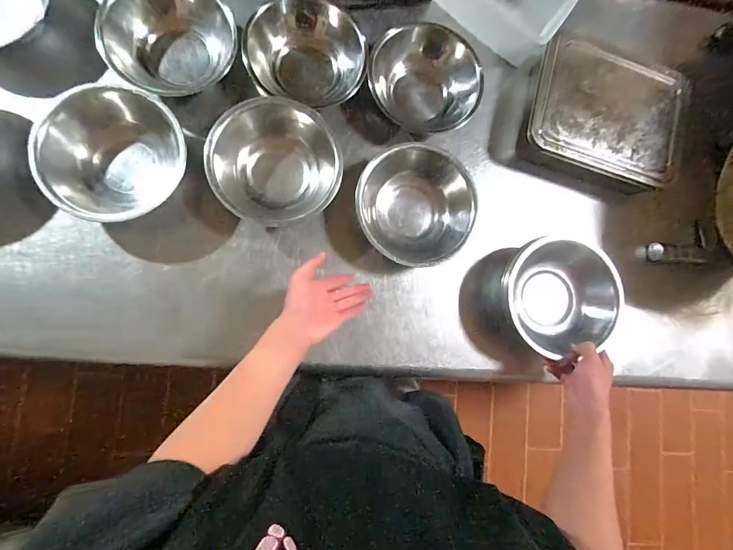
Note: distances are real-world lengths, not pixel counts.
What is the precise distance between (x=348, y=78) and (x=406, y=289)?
364 mm

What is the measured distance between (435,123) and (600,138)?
11.01 inches

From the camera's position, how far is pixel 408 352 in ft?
2.00

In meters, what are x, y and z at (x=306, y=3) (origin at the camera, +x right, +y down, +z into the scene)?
(-0.090, -0.407, 0.550)

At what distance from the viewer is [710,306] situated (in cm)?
69.4

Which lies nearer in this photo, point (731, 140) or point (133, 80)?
point (133, 80)

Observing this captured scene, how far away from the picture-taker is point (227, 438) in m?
0.38

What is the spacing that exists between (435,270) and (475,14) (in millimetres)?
503

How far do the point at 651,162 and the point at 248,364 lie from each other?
0.73 metres

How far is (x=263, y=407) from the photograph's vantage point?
41.5cm

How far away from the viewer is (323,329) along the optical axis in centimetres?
48.3

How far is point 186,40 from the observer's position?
1.931 feet

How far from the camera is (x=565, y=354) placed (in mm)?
573

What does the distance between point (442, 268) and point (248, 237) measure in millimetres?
323

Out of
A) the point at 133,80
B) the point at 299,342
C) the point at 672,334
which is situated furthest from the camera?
the point at 672,334

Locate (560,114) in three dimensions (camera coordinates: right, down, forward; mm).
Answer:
(328, -272, 619)

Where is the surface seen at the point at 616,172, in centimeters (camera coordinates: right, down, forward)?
(42.3, -17.3, 61.9)

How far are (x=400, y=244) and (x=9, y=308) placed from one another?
599 mm

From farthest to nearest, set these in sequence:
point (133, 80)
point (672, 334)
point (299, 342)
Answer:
point (672, 334)
point (133, 80)
point (299, 342)

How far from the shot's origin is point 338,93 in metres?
0.60

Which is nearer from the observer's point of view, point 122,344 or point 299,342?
point 299,342

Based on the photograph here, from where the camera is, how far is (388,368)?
60.3cm

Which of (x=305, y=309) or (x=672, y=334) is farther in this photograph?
(x=672, y=334)
